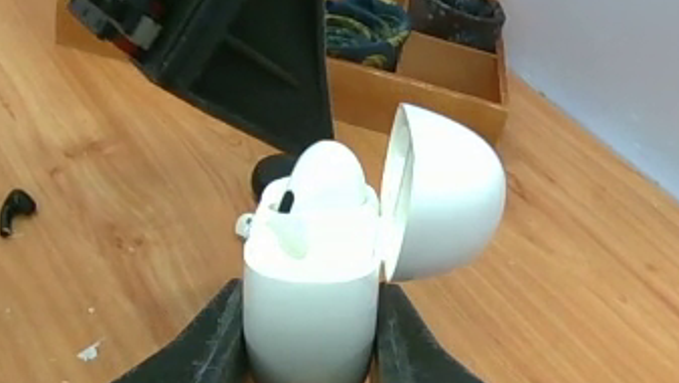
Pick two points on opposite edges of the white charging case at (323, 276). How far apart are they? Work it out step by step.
Actual size ≈ 4.7 cm
Endpoints: (250, 359), (458, 125)
Size in pixels = √((458 − 250)² + (359 − 125)²) = 313 px
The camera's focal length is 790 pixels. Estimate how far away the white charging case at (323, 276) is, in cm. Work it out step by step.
Distance from the camera = focal length × actual size ÷ size in pixels = 790 × 4.7 ÷ 313 = 11.9 cm
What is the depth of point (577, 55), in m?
0.735
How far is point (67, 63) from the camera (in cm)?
57.7
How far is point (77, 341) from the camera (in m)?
0.385
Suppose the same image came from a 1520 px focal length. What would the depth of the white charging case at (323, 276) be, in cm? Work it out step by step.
Distance from the camera = focal length × actual size ÷ size in pixels = 1520 × 4.7 ÷ 313 = 22.8 cm
